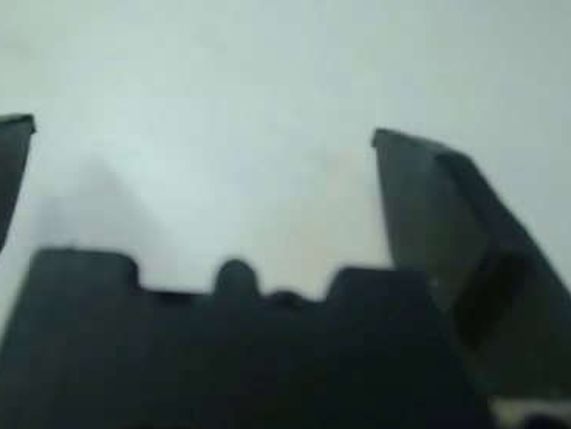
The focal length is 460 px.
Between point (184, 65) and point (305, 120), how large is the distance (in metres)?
0.044

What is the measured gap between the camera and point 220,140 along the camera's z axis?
13.4 cm

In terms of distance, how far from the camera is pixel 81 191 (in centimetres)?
12.4

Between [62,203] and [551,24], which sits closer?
[62,203]

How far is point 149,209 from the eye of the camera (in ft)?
0.405

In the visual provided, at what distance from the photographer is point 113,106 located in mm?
136

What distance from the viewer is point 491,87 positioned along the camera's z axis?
0.496 ft

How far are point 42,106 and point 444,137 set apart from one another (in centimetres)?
12.4

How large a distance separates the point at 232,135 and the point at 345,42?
0.052 metres

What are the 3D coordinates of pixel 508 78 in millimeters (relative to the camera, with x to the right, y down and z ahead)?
(69, -43, 153)

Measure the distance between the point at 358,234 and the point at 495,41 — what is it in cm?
8.6

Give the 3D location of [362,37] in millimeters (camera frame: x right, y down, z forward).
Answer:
(26, -59, 155)

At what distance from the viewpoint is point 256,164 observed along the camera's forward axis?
0.133m

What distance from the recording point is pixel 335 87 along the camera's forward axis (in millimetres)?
146

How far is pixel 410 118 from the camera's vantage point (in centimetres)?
14.4

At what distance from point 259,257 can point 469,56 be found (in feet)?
0.317

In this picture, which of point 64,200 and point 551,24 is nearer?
point 64,200

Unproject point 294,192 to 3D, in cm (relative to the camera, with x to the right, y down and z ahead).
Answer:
(0.2, -0.6, 13.0)

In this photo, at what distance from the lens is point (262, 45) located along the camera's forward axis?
0.150 m

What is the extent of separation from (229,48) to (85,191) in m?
0.068
